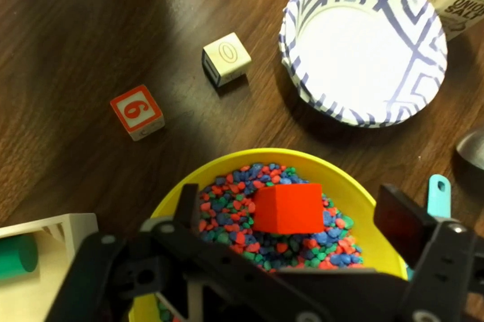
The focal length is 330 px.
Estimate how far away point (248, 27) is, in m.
0.309
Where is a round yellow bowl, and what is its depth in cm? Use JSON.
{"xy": [351, 197], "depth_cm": 22.8}
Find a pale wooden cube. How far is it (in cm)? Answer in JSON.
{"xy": [225, 58], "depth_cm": 27.0}
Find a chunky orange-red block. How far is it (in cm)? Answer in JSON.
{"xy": [289, 202], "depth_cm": 19.3}
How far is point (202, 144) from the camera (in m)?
0.287
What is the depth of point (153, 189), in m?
0.276
